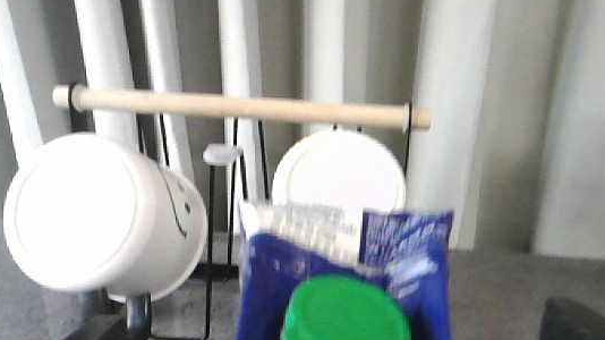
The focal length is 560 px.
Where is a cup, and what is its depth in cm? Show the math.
Pixel: (96, 217)
Edges: (79, 292), (131, 149)
Apparent size = sqrt((131 - 79)^2 + (292 - 149)^2) = 152 px
Actual size ≈ 8.0 cm
Depth = focal length * actual size / apparent size = 560 * 8.0 / 152 = 29.5 cm
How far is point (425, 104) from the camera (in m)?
0.494
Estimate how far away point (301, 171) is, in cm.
30.8
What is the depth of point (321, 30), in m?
0.471
